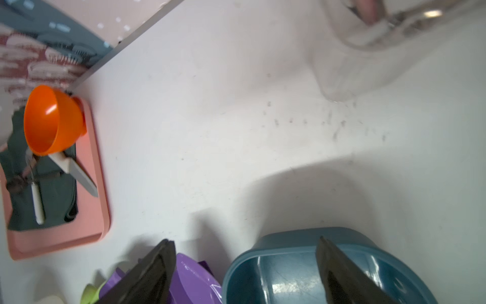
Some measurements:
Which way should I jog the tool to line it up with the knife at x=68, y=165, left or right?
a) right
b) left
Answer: b)
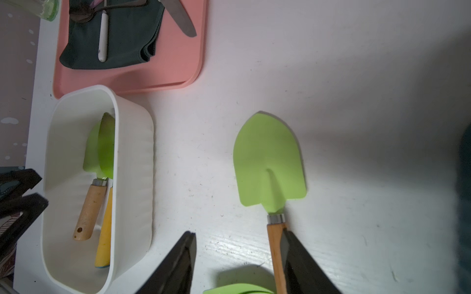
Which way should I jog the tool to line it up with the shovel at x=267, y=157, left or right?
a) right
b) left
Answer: a)
